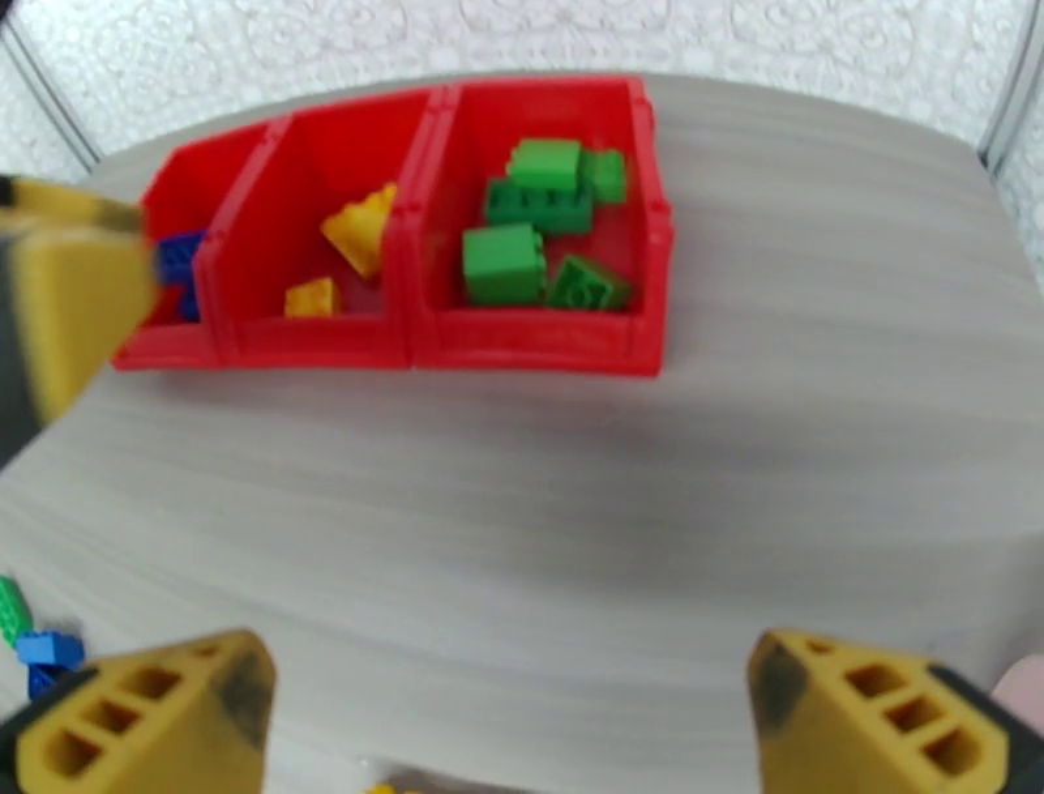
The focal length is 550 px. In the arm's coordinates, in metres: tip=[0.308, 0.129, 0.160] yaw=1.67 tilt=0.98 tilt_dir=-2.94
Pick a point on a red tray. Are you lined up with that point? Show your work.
Red tray: pixel (522, 351)
Spot straight below the gripper: (579, 669)
Error right in the image ≈ -0.017 m
Error up in the image ≈ 0.140 m
Image right, in the arm's axes = (cos(yaw), sin(yaw)) = (cos(1.67), sin(1.67)) = (-0.099, 0.995)
Image up, in the arm's axes = (-sin(yaw), cos(yaw)) = (-0.995, -0.099)
Move = error right · image right + error up · image up = -0.017 · (-0.099, 0.995) + 0.140 · (-0.995, -0.099) = (-0.138, -0.031) m
Target = tip + move = (0.308, 0.129) + (-0.138, -0.031) = (0.170, 0.098) m
Distance to move = √((-0.138)² + (-0.031)²) = 0.141 m
Lined up (within 0.02 m)? 0.141 ≥ 0.02, so no
